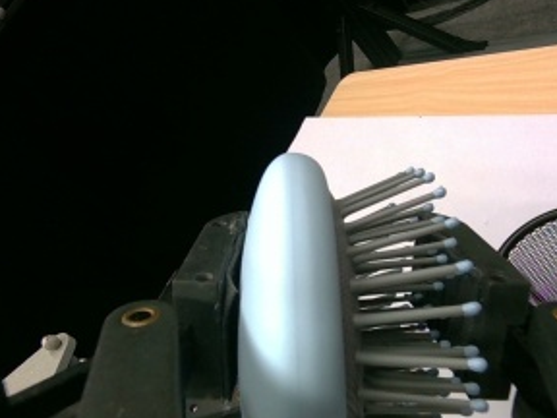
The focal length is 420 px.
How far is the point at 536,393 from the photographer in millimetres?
65

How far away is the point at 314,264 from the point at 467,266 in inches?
1.14

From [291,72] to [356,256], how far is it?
1527 millimetres

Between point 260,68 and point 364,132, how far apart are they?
3.307ft

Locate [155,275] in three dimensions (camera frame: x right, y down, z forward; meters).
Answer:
(-0.359, 0.196, 1.248)

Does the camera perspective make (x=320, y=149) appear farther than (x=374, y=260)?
Yes

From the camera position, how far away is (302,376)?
0.210 ft

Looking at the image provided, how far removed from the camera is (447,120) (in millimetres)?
429

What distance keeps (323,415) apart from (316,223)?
0.108ft

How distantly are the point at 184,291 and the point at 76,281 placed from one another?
1158mm

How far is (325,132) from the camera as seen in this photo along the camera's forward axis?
22.33 inches

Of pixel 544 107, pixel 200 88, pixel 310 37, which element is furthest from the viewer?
pixel 310 37

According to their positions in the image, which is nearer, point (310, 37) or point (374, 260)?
point (374, 260)

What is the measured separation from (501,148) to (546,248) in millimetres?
168

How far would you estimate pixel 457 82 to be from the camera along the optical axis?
47.6 centimetres

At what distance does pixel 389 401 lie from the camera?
7.6cm

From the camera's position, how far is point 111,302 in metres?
1.168

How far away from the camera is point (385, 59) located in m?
1.606

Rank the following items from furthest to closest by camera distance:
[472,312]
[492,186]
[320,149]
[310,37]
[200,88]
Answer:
[310,37] > [200,88] > [320,149] > [492,186] > [472,312]

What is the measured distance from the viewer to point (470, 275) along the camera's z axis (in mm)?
77

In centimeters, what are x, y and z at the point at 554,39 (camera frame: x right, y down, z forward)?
(79.7, -49.0, 118.2)

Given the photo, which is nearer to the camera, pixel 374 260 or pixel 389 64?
pixel 374 260

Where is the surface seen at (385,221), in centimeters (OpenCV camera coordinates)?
(2.4, 0.3, 9.4)
